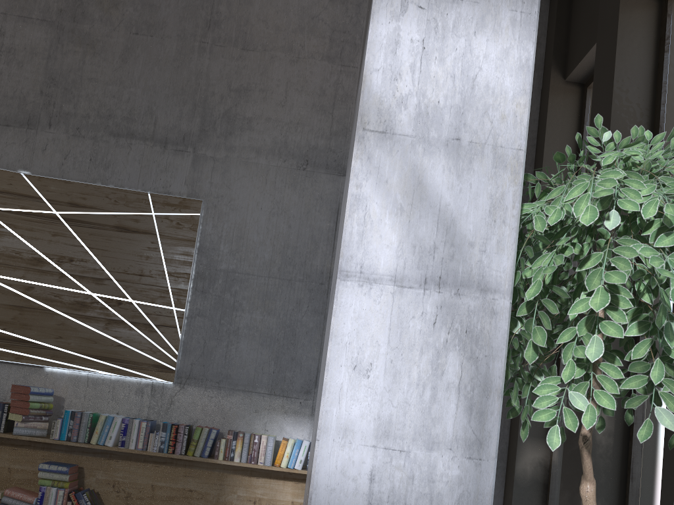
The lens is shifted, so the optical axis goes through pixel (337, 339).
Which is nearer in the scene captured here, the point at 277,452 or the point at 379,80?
the point at 379,80

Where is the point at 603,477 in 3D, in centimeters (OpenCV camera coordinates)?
(161, 83, 347)

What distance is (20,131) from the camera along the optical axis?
4.74 m

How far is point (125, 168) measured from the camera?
15.6 ft

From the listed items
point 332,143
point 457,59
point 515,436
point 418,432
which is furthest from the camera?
point 332,143

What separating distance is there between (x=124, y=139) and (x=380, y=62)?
4024 millimetres

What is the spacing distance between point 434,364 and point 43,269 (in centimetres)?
419

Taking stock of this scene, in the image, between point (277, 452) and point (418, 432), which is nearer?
point (418, 432)

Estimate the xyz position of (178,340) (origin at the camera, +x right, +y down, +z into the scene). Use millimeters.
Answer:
(-1272, 12, 4617)

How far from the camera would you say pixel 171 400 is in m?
4.59

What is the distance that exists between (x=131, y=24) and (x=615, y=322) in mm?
5061

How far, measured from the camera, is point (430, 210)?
4.39 feet

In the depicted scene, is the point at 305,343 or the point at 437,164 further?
the point at 305,343

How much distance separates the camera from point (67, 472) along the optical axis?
4.23m

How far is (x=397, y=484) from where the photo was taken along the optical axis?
1.27 m

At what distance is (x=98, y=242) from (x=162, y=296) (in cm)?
68

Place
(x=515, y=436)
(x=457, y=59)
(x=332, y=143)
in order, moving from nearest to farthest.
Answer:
(x=457, y=59), (x=515, y=436), (x=332, y=143)

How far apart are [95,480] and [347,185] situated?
151 inches

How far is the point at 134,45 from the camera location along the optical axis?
488 centimetres

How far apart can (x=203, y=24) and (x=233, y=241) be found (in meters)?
1.92

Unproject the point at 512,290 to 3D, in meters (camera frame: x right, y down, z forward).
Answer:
(0.41, -0.11, 1.33)

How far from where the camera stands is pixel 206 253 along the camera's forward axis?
4.73 m

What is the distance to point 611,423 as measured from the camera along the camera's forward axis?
351 centimetres
